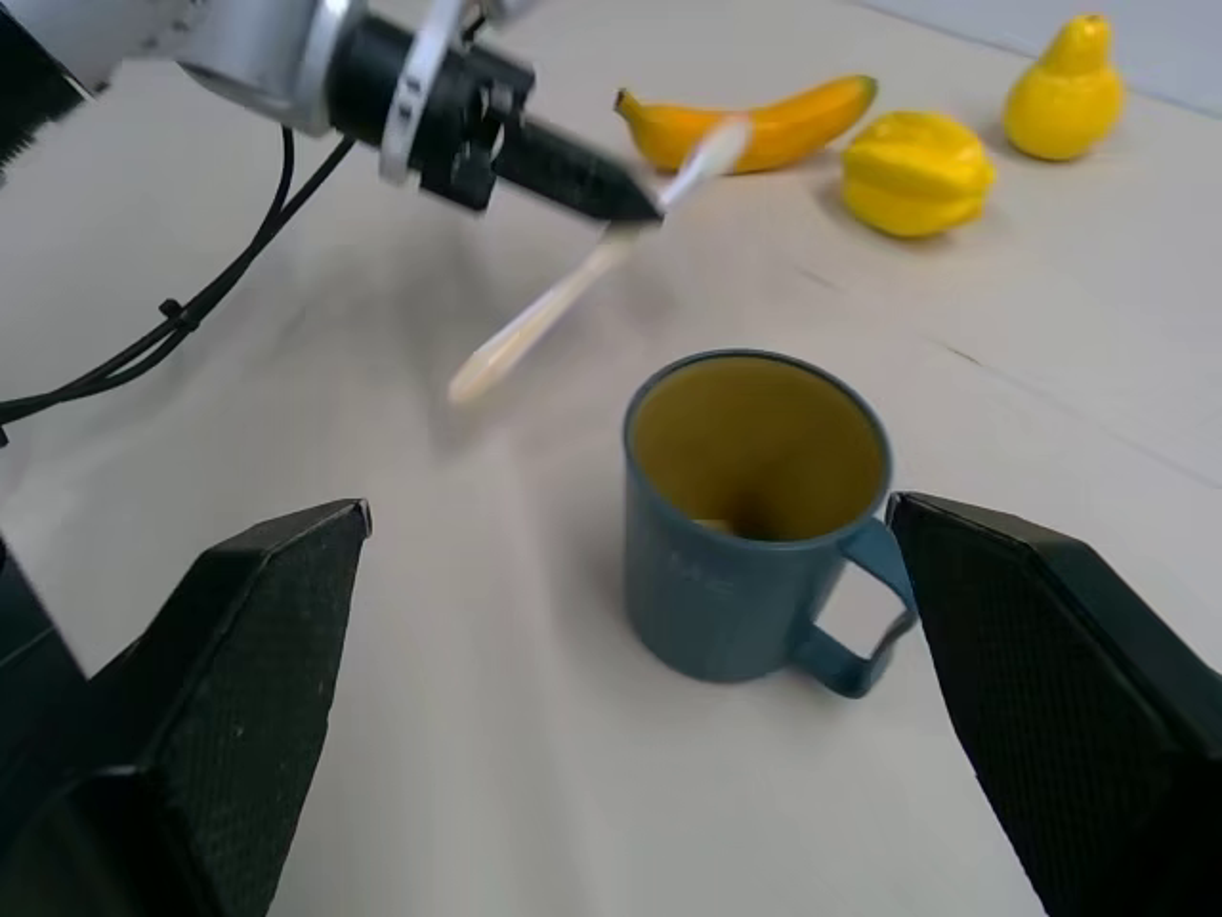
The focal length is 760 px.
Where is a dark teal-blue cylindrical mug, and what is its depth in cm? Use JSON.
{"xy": [749, 591], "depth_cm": 20.8}
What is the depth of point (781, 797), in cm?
23.2
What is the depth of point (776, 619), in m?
0.222
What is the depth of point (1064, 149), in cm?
46.6
